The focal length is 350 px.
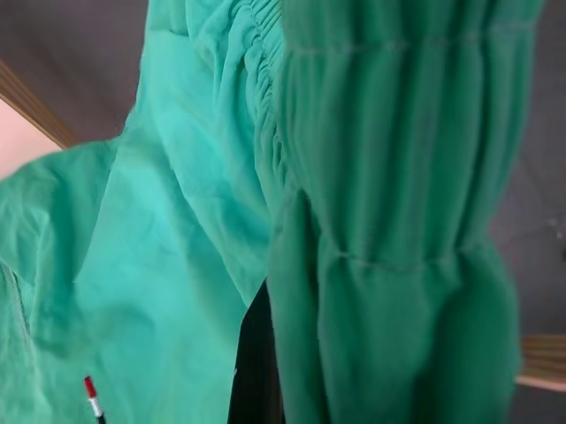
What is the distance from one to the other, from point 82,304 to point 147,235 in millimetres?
66

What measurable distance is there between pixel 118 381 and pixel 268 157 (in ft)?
0.49

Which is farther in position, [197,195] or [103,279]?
[103,279]

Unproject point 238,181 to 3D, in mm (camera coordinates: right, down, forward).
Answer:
(-13, -10, 114)

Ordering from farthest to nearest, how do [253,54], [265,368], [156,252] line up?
[156,252] → [253,54] → [265,368]

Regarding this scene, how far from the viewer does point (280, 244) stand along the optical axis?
2.60 inches

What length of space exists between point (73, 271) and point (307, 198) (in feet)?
0.61

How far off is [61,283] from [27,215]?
0.158 ft

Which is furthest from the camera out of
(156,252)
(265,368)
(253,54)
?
(156,252)

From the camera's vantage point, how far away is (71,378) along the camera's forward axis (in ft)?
0.60

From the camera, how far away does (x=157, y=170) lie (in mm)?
164

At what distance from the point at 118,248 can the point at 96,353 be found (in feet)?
0.19

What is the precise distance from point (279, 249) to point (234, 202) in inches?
2.32

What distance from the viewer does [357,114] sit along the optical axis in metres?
0.07

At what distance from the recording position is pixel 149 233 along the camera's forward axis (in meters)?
0.17

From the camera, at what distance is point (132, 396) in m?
0.17

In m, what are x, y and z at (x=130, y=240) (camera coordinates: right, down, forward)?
(-0.075, 0.014, 0.176)

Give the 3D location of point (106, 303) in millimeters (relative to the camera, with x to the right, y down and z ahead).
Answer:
(-92, 49, 186)

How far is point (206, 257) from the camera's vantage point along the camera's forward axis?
0.460 ft

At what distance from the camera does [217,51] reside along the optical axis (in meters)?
0.12

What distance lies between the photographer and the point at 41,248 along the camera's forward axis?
20.2cm

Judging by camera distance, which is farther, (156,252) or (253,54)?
(156,252)

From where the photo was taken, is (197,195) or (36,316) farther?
(36,316)
